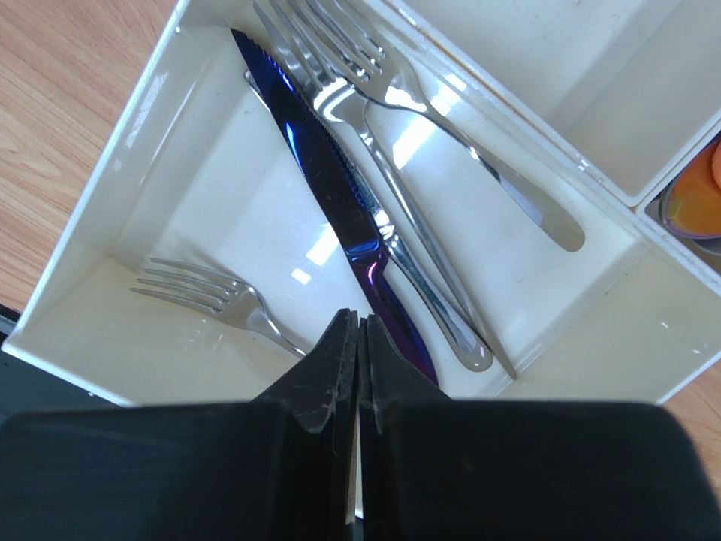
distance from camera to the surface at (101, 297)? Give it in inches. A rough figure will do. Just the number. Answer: 9
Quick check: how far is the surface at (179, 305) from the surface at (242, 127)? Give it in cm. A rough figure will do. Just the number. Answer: 10
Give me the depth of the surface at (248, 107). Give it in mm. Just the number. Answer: 208
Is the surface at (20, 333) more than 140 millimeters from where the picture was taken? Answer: Yep
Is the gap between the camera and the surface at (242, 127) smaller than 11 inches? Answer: Yep
